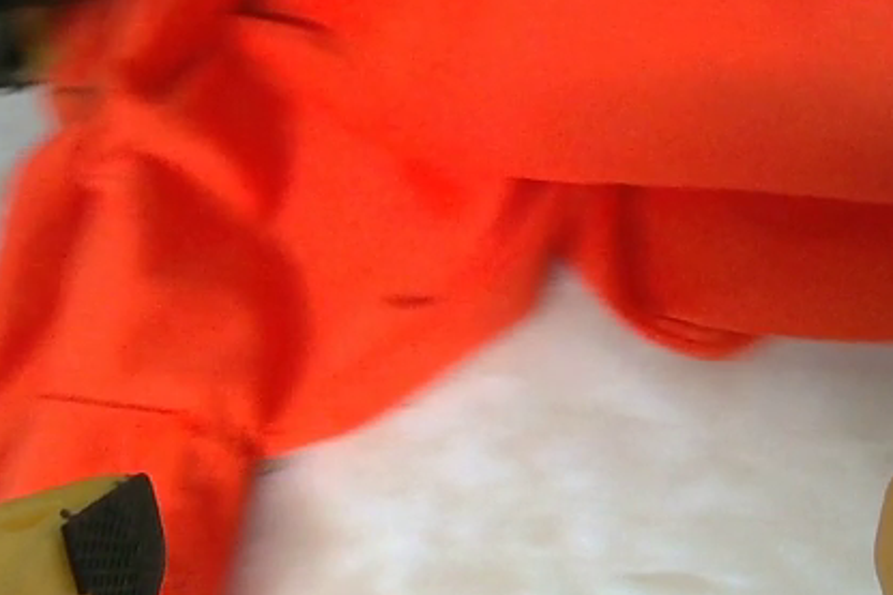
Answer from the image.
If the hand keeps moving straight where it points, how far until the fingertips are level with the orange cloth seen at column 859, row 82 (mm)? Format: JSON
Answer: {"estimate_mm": 118}
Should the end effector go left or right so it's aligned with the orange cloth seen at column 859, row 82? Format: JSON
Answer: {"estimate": "right"}
